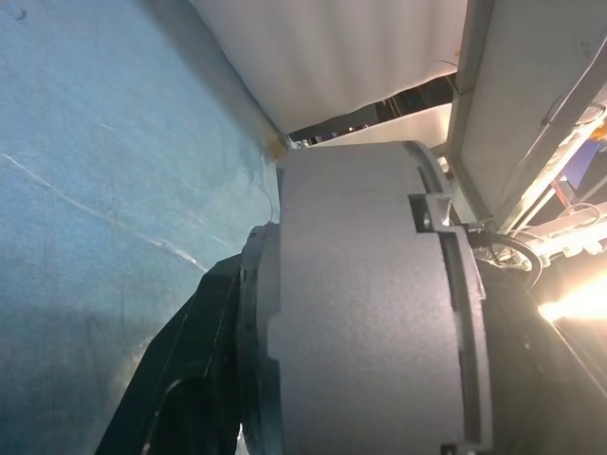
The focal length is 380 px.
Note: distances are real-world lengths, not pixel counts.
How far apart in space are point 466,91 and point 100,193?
0.696 metres

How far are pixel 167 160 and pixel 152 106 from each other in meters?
0.050

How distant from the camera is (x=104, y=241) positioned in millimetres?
184

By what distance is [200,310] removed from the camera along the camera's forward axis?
0.231 feet

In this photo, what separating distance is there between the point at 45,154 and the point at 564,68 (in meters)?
0.475

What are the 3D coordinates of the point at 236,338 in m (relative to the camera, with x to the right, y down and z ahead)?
(-0.013, 0.021, 0.071)

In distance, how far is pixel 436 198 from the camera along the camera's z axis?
7.1 centimetres

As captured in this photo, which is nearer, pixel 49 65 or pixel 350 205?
pixel 350 205

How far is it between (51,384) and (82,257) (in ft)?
0.185

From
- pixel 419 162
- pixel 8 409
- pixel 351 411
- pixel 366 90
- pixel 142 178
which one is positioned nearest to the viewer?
pixel 351 411

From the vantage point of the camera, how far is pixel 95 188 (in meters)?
0.194

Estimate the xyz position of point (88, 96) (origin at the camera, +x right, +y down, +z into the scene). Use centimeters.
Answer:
(-12.8, -8.1, 22.0)

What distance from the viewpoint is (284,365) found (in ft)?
0.191

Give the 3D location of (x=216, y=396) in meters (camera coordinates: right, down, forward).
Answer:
(-0.015, 0.028, 0.063)

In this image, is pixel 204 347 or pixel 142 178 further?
pixel 142 178

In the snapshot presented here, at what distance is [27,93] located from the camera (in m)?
0.173

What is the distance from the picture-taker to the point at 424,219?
70 millimetres

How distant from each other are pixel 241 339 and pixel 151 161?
230mm

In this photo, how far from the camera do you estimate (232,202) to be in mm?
410

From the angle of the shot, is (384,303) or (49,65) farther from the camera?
(49,65)

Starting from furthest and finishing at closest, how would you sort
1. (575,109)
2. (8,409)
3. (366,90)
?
1. (366,90)
2. (575,109)
3. (8,409)

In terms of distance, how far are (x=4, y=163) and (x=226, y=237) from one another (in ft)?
0.700

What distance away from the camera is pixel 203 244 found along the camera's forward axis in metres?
0.297
